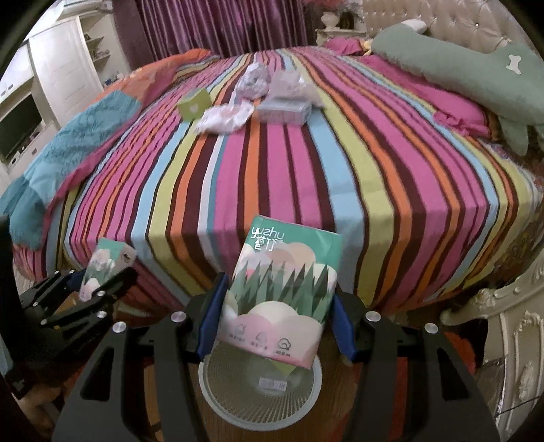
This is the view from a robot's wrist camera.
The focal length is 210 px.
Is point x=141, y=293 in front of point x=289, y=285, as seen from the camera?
no
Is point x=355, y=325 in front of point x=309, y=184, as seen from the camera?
yes
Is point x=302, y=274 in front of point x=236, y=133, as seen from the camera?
yes
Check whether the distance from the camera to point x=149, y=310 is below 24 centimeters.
no
